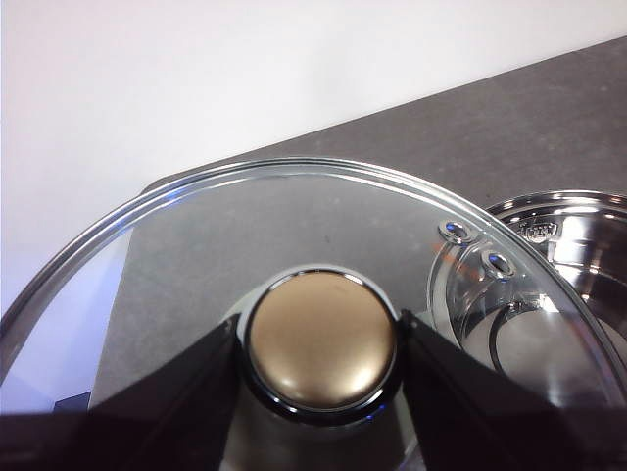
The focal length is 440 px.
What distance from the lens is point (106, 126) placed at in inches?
30.95

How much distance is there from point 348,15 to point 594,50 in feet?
1.526

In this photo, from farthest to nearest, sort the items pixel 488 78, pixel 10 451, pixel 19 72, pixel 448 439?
pixel 488 78
pixel 19 72
pixel 448 439
pixel 10 451

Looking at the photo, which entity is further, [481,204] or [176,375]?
[481,204]

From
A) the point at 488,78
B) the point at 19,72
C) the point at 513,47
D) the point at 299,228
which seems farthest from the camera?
the point at 488,78

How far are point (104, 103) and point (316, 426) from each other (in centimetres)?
79.8

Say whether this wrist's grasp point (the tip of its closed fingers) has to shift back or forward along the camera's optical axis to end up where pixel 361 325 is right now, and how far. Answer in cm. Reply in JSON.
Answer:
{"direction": "back", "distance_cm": 2.3}

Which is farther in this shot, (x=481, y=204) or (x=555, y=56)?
(x=555, y=56)

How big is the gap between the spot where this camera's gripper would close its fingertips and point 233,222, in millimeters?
502

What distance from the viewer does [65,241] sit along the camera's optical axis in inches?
37.16

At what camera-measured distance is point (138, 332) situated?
655 mm

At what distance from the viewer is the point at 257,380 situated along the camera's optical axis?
10.4 centimetres

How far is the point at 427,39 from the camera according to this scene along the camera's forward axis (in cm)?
75.0

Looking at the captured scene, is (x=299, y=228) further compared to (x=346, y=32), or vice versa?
(x=346, y=32)

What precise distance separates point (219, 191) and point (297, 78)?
0.623m

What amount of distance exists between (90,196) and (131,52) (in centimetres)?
31.4

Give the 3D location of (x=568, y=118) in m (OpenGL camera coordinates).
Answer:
(0.390, 0.186, -0.705)

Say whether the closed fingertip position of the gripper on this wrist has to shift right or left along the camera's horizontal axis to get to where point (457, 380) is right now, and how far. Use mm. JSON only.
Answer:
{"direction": "right", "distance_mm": 27}

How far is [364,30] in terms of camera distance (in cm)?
73.0

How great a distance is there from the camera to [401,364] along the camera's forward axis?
0.114 m

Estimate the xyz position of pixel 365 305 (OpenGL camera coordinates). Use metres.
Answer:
(0.011, -0.018, -0.113)

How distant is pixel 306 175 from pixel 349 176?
0.020 m

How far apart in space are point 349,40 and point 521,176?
0.351 metres

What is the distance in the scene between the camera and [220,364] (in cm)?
10.2

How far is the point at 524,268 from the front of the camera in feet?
0.621

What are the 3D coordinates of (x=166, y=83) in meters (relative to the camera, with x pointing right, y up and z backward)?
(-0.259, 0.255, -0.749)

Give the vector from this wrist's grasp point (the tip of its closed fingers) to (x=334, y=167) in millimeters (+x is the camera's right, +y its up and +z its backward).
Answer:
(6, 59, -73)
